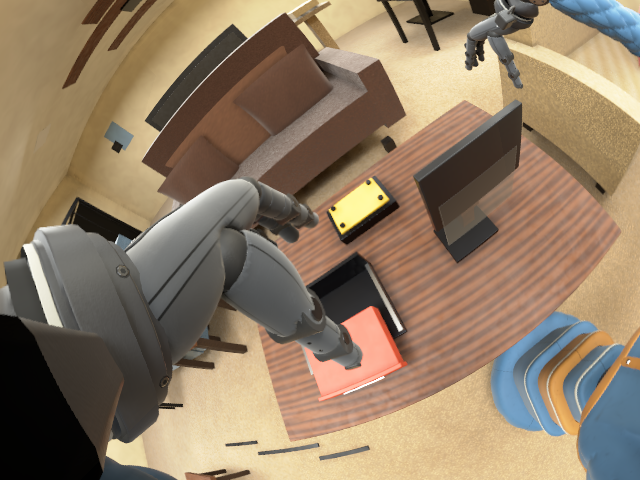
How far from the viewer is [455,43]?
192.3 centimetres

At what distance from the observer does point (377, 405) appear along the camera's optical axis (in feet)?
1.60

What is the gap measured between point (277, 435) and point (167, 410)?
6.537 feet

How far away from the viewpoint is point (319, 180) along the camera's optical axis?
2152 millimetres

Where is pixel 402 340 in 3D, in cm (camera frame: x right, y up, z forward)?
(20.0, -24.3, 53.1)

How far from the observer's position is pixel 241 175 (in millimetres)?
1761

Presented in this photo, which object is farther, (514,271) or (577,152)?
(577,152)

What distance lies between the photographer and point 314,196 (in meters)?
2.10

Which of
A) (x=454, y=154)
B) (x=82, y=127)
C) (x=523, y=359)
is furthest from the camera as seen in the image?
(x=82, y=127)

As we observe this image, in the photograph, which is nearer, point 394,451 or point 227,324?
point 394,451

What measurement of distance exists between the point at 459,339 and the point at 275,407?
154.2 centimetres

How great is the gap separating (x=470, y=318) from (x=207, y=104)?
90.74 inches

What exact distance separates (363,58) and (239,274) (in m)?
1.73

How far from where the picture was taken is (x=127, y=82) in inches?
116.91

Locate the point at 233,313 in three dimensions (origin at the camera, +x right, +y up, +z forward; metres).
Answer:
(-0.803, -0.683, 2.088)

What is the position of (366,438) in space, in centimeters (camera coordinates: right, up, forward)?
(26.8, -114.4, 105.4)

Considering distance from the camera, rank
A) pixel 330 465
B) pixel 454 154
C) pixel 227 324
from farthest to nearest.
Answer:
pixel 227 324 > pixel 330 465 > pixel 454 154

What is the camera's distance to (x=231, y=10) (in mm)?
2804

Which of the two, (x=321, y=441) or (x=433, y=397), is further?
(x=321, y=441)

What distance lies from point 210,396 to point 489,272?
245.1cm

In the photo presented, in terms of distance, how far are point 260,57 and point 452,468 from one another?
3.10 metres

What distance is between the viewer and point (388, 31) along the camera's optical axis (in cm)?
287.1

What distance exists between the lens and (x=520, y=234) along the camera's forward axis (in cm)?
45.3
